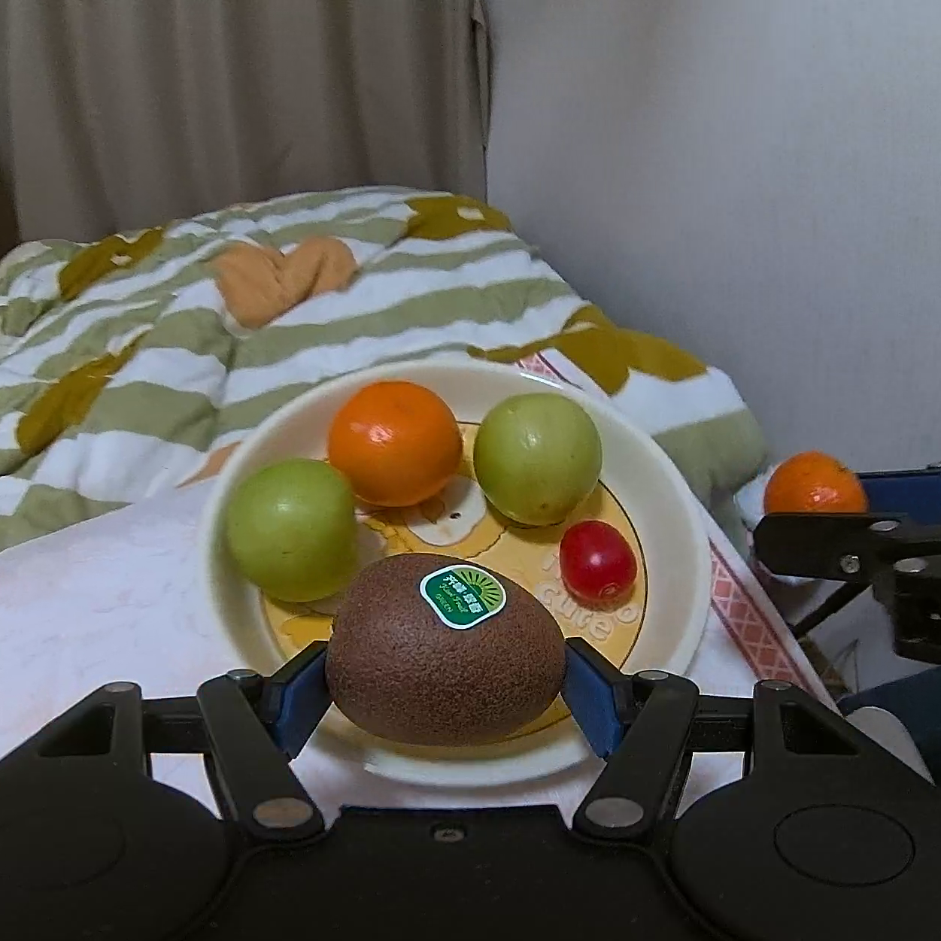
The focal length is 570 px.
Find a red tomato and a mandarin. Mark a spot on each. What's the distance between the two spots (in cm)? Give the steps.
Red tomato: pixel (599, 565), depth ≈ 20.8 cm
Mandarin: pixel (394, 439), depth ≈ 22.4 cm
Difference across the image ≈ 9.3 cm
Depth difference = 22.4 - 20.8 = 1.6 cm
Total distance = sqrt(difference across the image^2 + depth difference^2) = sqrt(9.3^2 + 1.6^2) = 9.4 cm
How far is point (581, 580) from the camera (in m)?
0.210
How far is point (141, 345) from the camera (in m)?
0.582
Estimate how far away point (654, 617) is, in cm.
20.9
